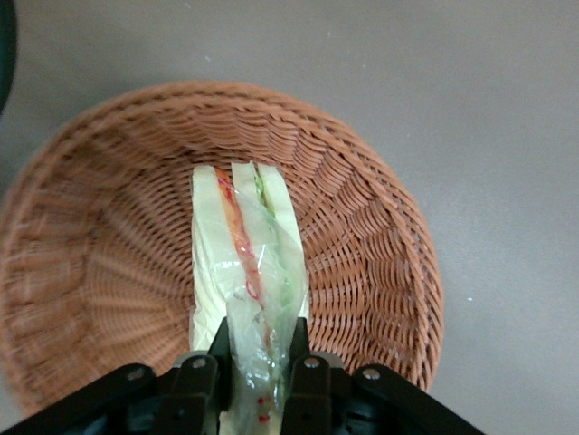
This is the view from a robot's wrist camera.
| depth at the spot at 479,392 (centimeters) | 28 |
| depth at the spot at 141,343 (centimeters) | 27 |
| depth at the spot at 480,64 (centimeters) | 25 |
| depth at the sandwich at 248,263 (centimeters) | 16 |
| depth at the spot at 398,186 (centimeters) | 20 |
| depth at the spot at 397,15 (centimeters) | 25 |
